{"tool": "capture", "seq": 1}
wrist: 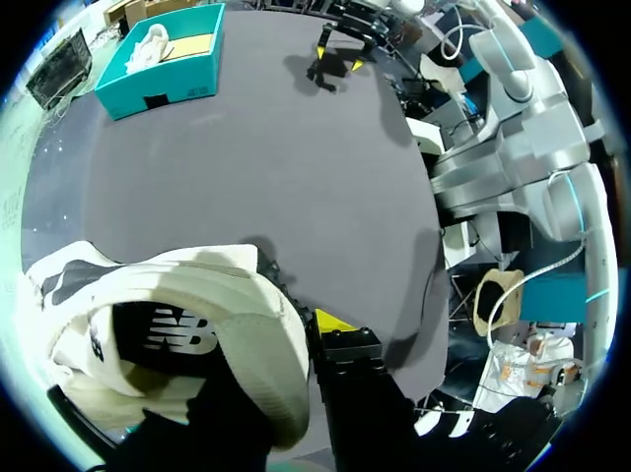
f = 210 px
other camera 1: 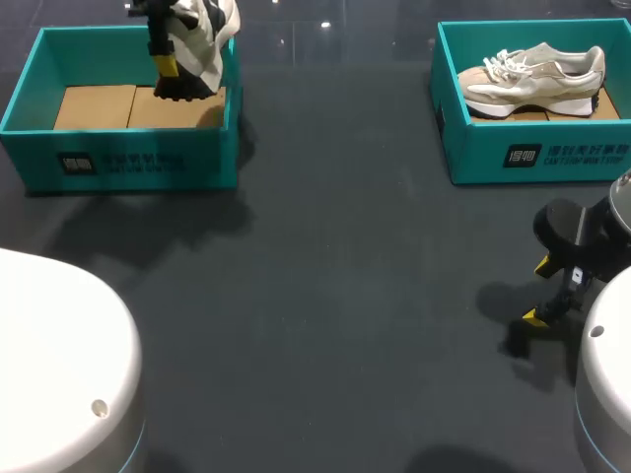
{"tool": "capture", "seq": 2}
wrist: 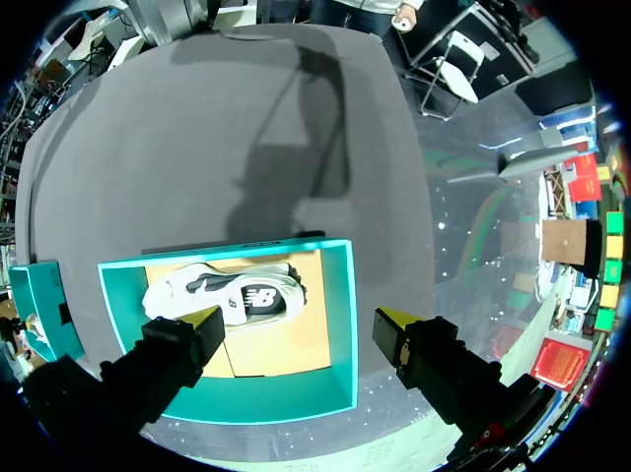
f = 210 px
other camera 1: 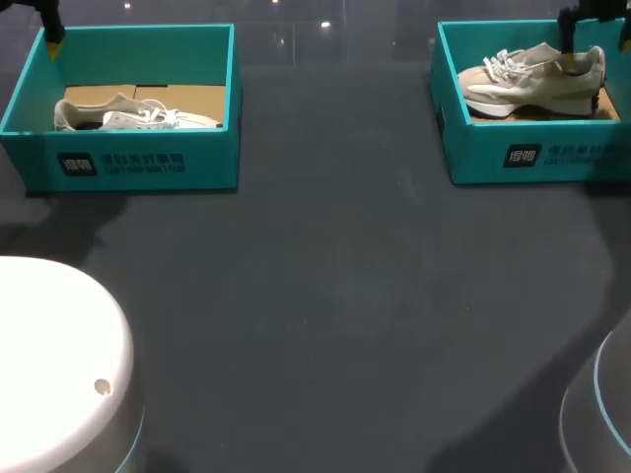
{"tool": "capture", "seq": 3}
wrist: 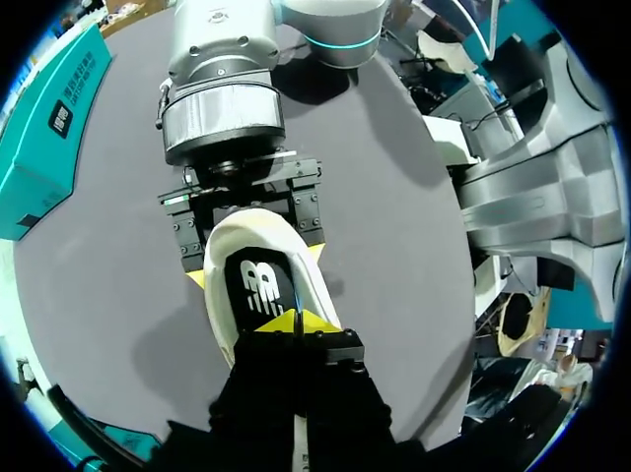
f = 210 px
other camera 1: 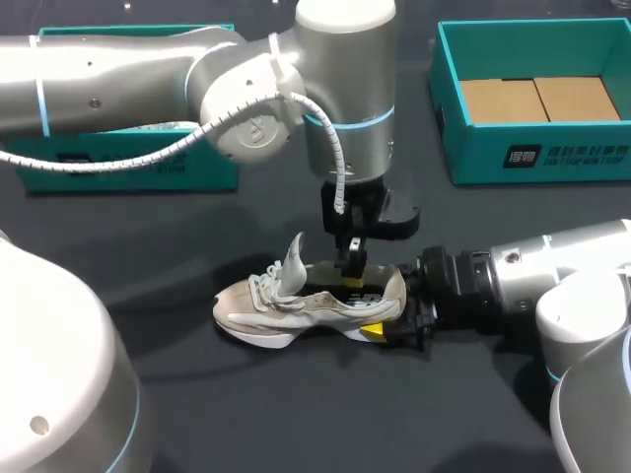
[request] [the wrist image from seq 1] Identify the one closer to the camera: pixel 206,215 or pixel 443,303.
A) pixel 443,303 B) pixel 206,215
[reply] B)
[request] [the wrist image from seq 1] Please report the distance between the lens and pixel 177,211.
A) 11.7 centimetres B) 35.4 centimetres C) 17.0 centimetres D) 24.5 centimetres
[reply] B)
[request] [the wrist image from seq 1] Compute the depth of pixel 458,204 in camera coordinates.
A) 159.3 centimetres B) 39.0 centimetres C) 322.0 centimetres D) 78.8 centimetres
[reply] D)
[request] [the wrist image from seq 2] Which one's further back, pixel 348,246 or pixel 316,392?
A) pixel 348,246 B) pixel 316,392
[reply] B)
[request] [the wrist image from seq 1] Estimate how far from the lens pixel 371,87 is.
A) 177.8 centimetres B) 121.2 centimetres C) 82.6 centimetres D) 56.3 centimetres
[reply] D)
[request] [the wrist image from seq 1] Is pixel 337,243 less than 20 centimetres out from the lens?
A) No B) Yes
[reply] A)
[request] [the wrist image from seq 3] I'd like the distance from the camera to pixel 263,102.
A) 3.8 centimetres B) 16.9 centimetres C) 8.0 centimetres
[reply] C)
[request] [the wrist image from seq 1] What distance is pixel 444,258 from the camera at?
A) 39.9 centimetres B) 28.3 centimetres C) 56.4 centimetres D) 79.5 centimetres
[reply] C)
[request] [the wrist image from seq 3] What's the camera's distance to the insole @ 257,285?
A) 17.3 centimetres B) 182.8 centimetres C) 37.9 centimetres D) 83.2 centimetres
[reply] A)
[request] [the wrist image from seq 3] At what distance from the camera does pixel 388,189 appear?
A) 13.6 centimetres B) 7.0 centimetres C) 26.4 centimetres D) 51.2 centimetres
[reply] C)
